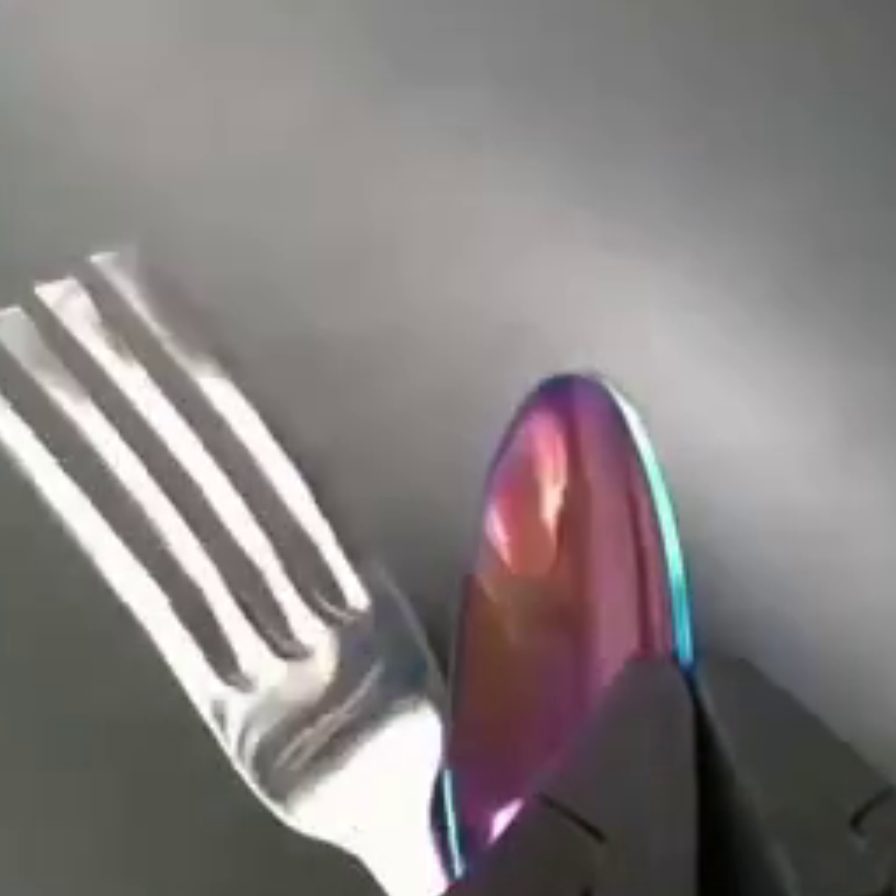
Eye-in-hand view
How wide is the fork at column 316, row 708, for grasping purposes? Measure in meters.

From the image, the width of the fork at column 316, row 708 is estimated at 0.030 m.

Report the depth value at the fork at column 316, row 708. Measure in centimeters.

The camera sees the fork at column 316, row 708 at a depth of 14.9 cm.

